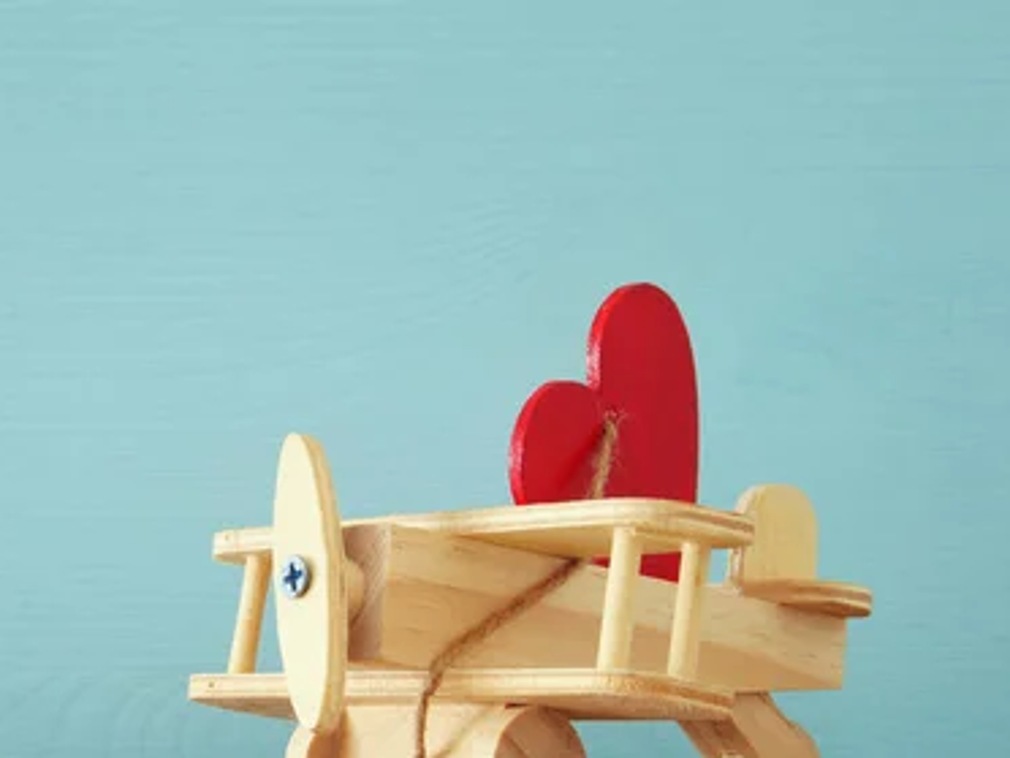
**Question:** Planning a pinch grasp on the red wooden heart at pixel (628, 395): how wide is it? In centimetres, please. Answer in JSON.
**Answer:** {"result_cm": 3.6}

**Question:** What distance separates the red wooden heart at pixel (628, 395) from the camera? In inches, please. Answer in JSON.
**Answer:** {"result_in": 18.5}

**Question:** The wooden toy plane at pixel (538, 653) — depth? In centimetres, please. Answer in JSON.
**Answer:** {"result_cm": 45.1}

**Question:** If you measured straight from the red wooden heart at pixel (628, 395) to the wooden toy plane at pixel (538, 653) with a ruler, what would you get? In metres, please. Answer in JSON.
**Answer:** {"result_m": 0.048}

